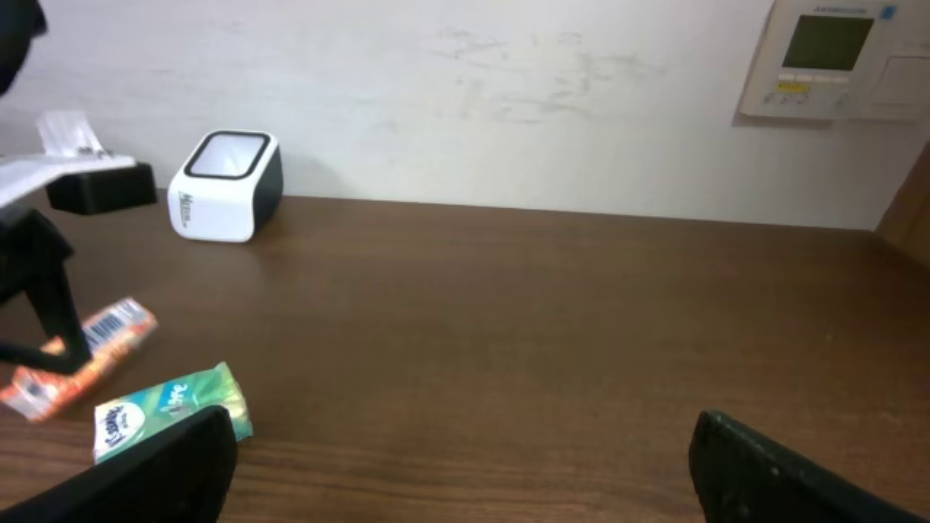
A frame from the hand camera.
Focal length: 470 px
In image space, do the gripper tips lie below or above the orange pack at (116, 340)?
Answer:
below
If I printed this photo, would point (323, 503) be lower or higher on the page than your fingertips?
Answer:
lower
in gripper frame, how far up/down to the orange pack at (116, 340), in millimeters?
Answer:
down by 107 millimeters
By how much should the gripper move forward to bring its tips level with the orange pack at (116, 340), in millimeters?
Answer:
187 millimeters
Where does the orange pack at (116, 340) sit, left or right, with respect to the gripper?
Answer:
left
